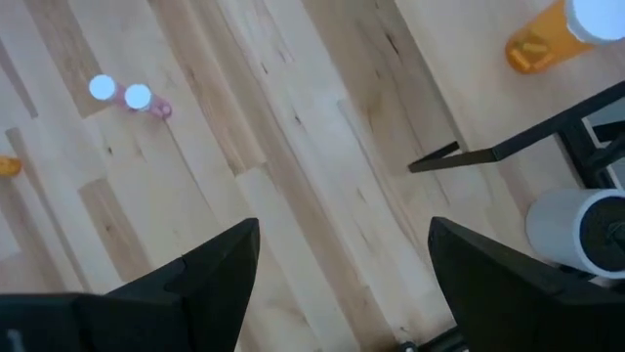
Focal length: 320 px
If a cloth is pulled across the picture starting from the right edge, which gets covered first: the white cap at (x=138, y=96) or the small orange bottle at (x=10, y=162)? The white cap
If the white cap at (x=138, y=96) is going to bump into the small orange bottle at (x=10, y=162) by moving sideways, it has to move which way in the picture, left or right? Left
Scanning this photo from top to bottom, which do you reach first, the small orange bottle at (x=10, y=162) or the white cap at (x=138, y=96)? The white cap
